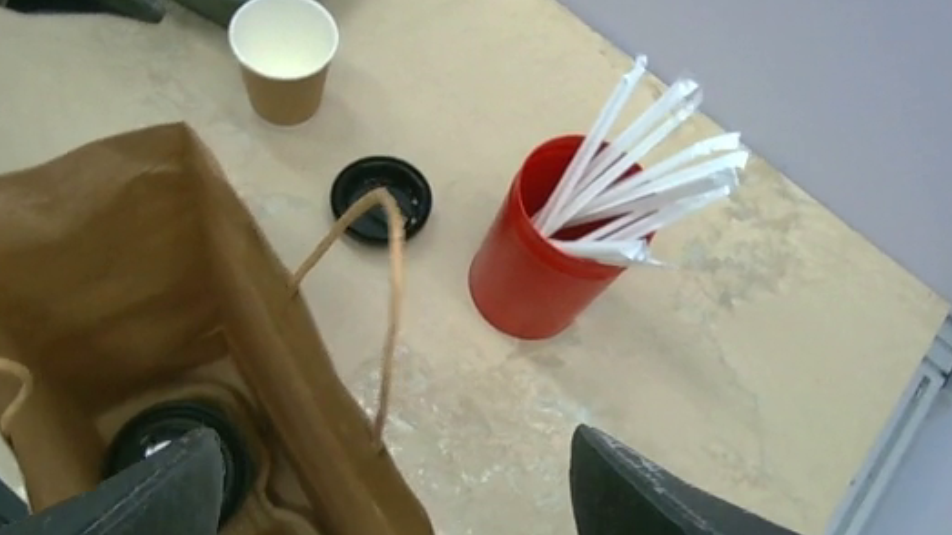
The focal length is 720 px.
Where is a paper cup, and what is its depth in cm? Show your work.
Pixel: (284, 37)
Opposite edges: (242, 73), (338, 38)
Apparent size = √((338 − 242)² + (73 − 38)²) = 102 px
True size ≈ 8.6 cm
Distance = focal length × true size / apparent size = 720 × 8.6 / 102 = 60.7 cm
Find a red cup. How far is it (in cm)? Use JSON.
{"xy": [530, 290], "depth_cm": 54.9}
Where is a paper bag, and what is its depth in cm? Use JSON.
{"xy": [115, 268], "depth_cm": 37.5}
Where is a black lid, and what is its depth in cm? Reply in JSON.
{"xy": [377, 171], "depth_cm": 64.5}
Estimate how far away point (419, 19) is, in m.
0.725
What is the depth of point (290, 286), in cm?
29.5
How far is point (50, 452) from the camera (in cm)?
32.6
